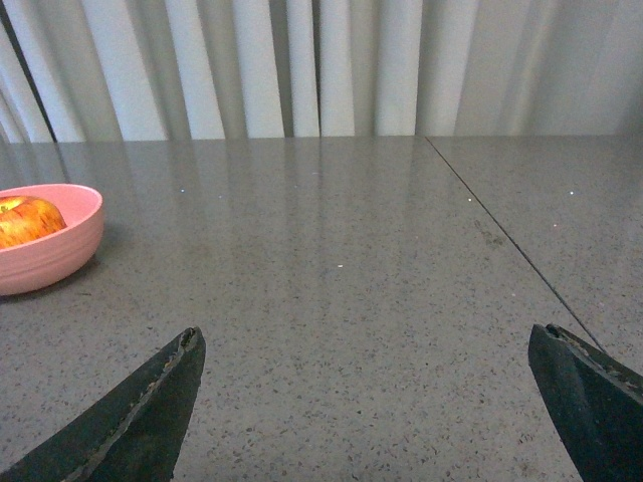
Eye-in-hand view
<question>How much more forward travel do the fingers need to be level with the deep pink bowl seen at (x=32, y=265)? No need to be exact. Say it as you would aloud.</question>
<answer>One hundred sixty-six millimetres</answer>
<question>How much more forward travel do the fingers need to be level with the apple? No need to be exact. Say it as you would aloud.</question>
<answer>Two hundred five millimetres</answer>
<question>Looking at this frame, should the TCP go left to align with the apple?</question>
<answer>Yes</answer>
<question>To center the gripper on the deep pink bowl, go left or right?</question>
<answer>Left</answer>
